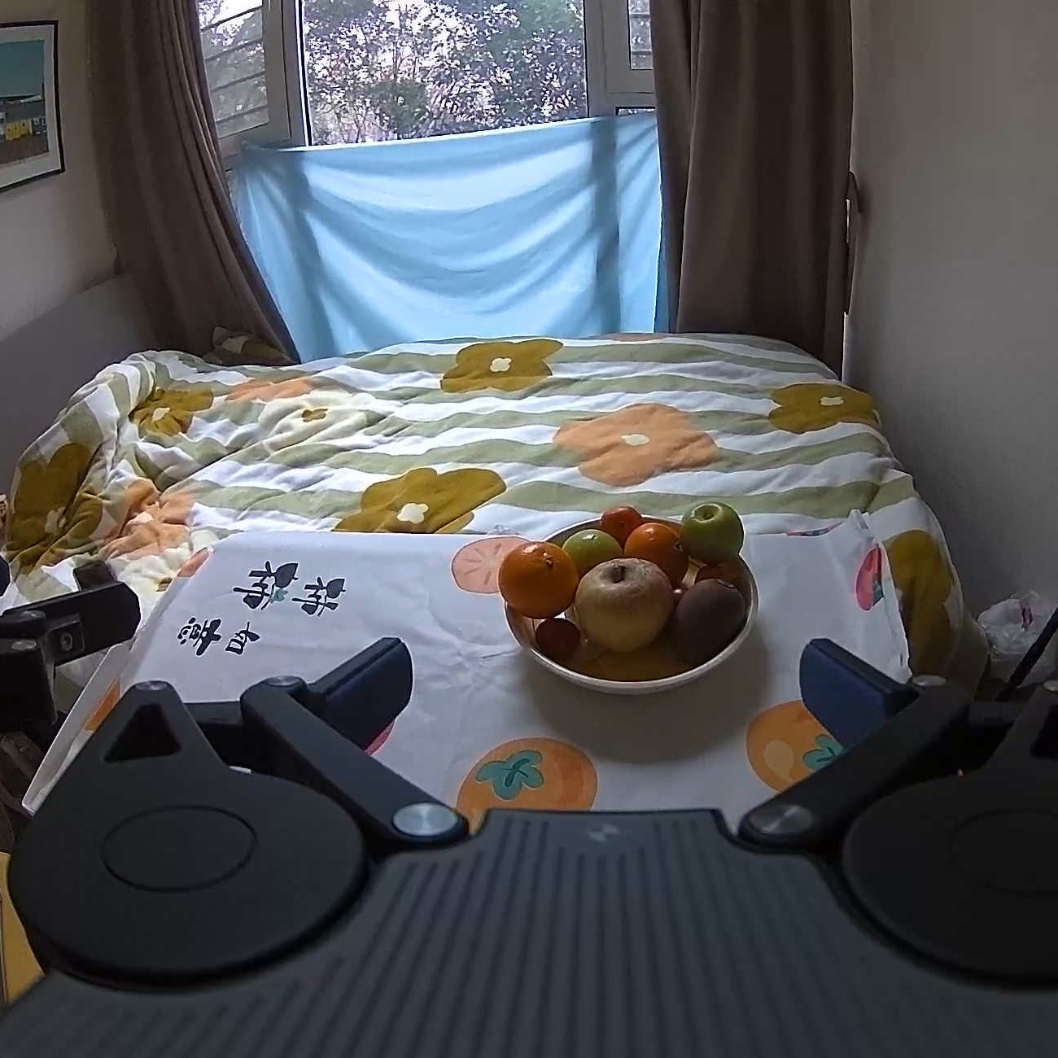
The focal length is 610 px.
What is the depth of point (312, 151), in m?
1.444
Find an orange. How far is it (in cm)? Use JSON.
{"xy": [536, 574], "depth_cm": 44.7}
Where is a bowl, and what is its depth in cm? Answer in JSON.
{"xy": [595, 666], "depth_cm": 44.8}
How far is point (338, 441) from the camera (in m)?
1.172
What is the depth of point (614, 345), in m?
1.437
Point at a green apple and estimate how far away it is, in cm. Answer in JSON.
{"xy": [713, 526], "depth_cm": 48.1}
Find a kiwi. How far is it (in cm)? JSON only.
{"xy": [708, 615], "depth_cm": 44.0}
